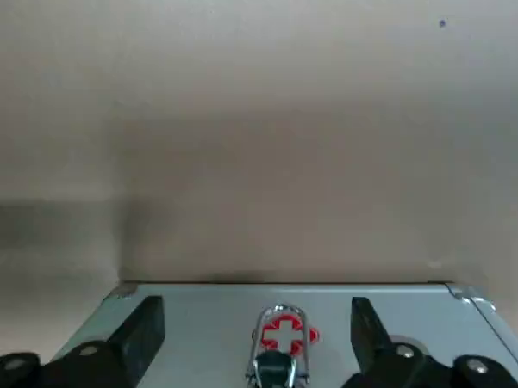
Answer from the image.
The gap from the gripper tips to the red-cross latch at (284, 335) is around 3cm.
